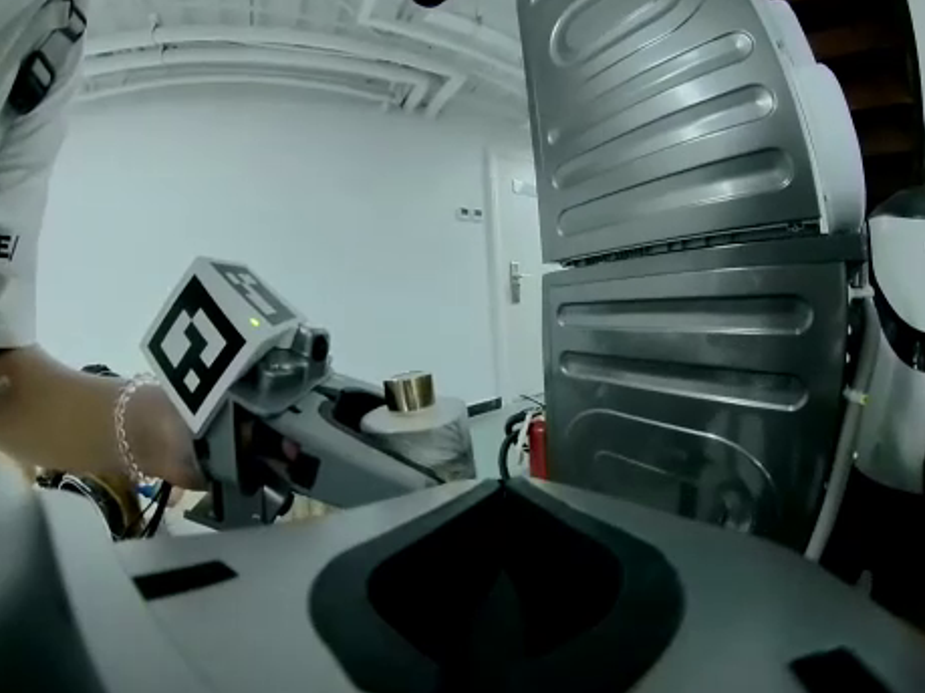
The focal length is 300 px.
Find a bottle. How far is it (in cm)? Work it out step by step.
Pixel: (402, 405)
Edge pixels: (385, 397), (434, 389)
Apparent size = √((434 - 385)² + (397 - 389)²) = 50 px
True size ≈ 3.0 cm
Depth = focal length × true size / apparent size = 300 × 3.0 / 50 = 18.0 cm
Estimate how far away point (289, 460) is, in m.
0.130
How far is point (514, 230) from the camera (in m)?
2.331
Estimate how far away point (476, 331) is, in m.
2.199
